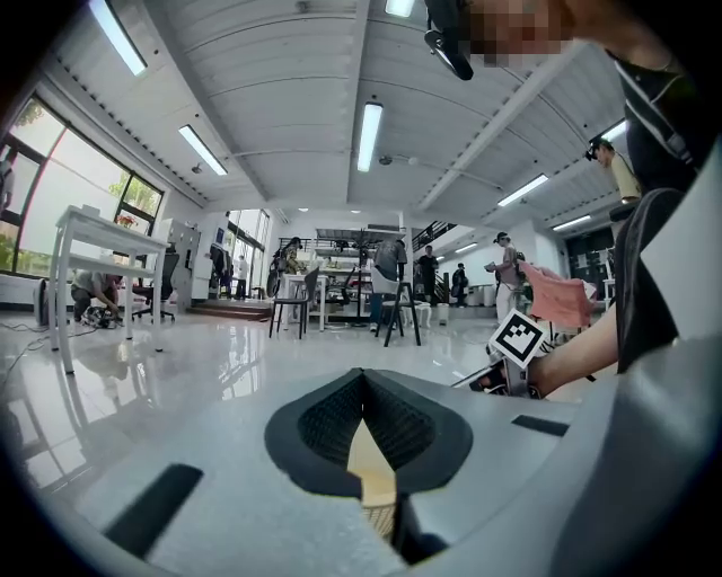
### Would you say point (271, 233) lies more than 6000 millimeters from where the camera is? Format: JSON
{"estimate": false}

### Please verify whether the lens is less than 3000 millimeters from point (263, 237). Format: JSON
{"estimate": false}

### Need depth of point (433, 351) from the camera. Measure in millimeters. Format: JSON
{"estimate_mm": 1425}

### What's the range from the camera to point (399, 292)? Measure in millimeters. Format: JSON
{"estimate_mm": 1613}

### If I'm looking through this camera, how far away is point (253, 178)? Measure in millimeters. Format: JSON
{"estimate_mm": 2809}

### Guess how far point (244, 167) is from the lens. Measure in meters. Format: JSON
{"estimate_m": 2.422}

